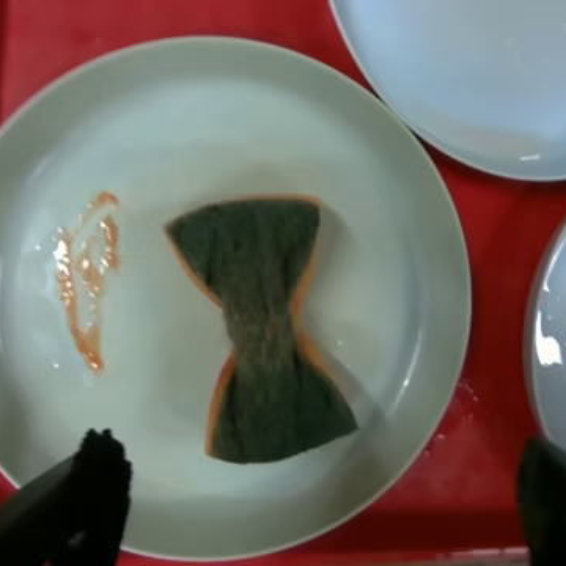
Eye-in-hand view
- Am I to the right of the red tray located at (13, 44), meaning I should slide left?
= yes
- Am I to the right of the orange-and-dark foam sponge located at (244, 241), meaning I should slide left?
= yes
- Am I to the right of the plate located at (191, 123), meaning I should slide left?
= yes
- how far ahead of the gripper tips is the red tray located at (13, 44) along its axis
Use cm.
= 13.3
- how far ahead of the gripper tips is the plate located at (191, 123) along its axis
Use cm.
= 13.1
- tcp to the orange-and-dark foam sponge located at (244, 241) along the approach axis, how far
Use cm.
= 8.4
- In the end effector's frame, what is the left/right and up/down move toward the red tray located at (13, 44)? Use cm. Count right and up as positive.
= (-11.3, 7.0)
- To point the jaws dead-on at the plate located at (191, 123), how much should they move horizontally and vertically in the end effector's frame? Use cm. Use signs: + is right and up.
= (-5.0, 4.2)
